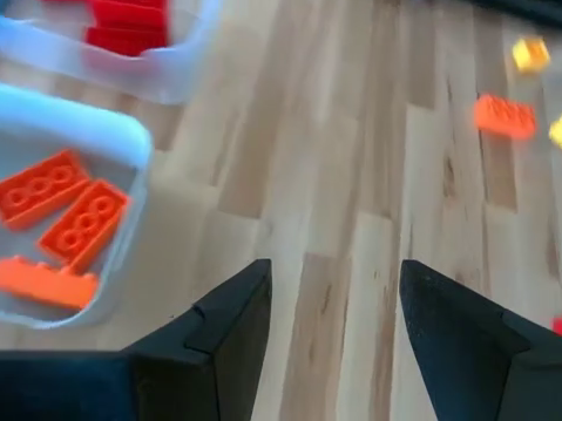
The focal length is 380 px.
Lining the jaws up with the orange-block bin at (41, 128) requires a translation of 207 millimetres to the left and 20 millimetres up.
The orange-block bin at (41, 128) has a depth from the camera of 277 millimetres.
